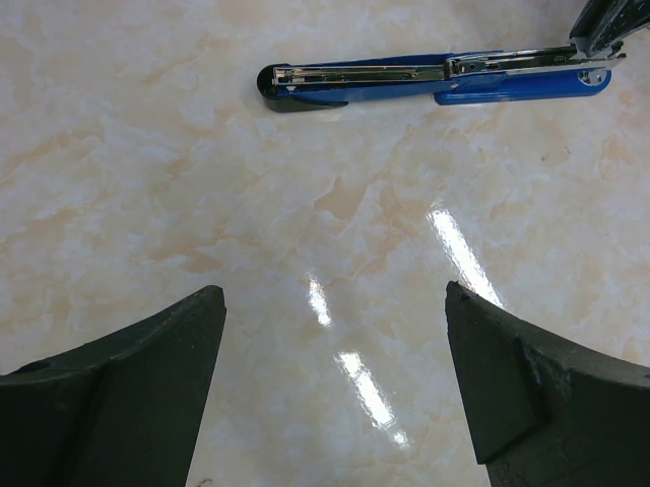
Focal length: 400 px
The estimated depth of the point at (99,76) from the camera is 29.3 cm.
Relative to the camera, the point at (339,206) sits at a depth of 29.9 cm.
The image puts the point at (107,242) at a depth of 28.0 cm.
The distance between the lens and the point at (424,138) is 31.2 cm.
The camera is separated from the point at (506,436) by 9.4 cm.
